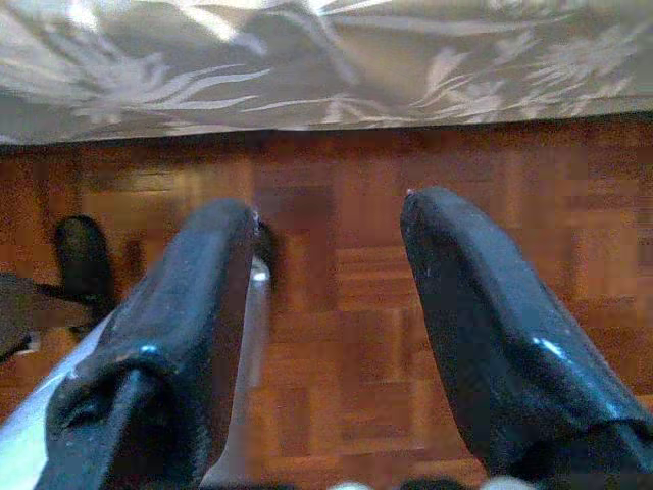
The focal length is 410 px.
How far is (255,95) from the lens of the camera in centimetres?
36.4

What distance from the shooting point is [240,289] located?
8.1 cm

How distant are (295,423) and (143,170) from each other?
51.3 centimetres

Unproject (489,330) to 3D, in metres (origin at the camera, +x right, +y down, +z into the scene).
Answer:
(0.025, 0.013, 0.061)

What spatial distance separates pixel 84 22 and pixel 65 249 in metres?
0.46

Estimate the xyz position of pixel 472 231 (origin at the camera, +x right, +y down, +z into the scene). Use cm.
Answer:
(2.7, -0.2, 7.1)

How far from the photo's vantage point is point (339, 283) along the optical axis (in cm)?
69.0

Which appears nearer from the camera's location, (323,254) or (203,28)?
(203,28)

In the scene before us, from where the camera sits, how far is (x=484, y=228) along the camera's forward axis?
0.238ft

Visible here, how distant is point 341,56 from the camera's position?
1.026ft

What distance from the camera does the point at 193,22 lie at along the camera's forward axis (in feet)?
0.86

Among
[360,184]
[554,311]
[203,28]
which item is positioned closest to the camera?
[554,311]

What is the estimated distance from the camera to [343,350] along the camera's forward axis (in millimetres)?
714

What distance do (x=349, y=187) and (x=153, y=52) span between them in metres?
0.41

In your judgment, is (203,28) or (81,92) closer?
(203,28)

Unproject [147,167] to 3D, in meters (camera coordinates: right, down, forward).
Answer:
(-0.285, -0.120, 0.652)

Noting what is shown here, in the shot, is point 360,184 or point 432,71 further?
point 360,184

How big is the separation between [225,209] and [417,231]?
0.138ft

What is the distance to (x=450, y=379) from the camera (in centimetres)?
7.6

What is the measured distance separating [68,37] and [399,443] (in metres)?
0.77

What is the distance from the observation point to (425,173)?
2.163 ft

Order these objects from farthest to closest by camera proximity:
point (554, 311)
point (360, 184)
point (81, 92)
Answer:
point (360, 184) → point (81, 92) → point (554, 311)

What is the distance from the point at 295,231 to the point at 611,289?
572mm
